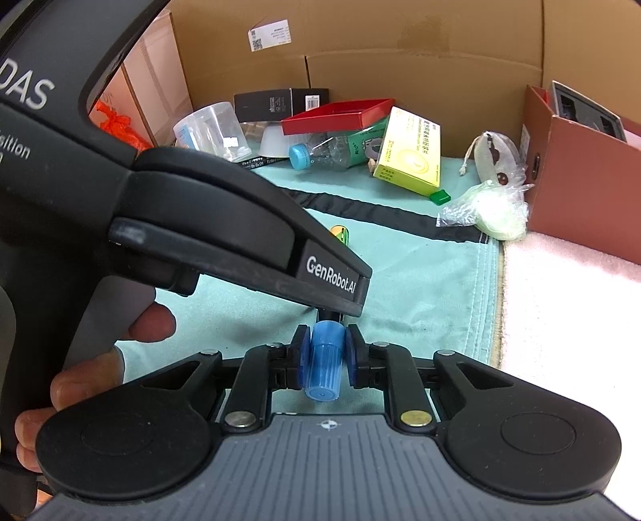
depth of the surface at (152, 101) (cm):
38.3
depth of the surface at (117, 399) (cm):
5.2
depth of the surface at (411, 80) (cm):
31.3
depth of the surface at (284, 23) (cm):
31.5
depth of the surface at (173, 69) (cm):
39.9
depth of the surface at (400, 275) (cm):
19.4
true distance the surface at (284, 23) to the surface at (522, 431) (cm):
47.5
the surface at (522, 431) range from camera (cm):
4.6
